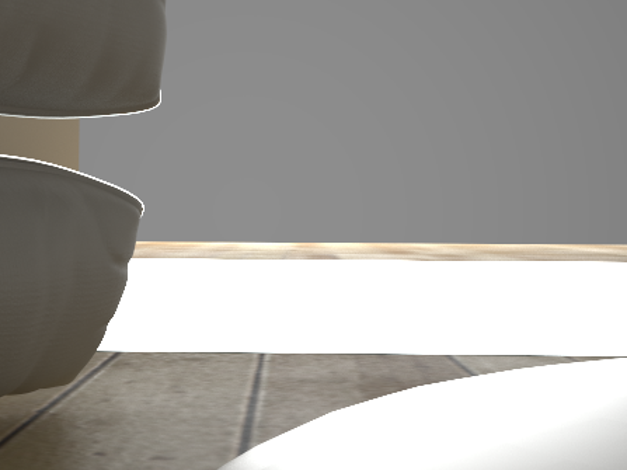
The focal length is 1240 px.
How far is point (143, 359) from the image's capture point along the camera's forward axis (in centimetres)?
99

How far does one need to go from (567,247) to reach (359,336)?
4.32 metres

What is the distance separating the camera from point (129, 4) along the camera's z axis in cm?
65

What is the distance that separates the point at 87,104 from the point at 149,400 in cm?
20

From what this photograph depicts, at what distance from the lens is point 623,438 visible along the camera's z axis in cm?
34

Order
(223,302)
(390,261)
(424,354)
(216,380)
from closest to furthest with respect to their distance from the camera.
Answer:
(216,380), (424,354), (223,302), (390,261)

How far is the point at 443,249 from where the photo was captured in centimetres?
498

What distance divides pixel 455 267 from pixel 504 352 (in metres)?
1.96

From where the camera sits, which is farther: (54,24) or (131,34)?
(131,34)

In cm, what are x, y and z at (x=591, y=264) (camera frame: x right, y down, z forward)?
(72, 7, 330)

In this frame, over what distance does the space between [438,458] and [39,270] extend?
1.06 ft

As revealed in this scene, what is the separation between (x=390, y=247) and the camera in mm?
5166

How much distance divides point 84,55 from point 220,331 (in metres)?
0.64

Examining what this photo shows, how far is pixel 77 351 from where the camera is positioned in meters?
0.69

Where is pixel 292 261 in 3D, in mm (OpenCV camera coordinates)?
(-57, 70, 3337)

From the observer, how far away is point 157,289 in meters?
1.97

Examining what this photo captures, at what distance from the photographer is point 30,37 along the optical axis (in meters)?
0.59

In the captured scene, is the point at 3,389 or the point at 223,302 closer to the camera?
the point at 3,389

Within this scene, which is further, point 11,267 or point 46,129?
point 46,129

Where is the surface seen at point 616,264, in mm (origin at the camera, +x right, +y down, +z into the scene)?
(790, 75, 3310)

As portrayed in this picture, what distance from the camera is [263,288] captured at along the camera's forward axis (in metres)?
2.03

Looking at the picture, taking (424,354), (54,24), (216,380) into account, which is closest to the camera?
(54,24)

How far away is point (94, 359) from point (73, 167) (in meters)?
5.19
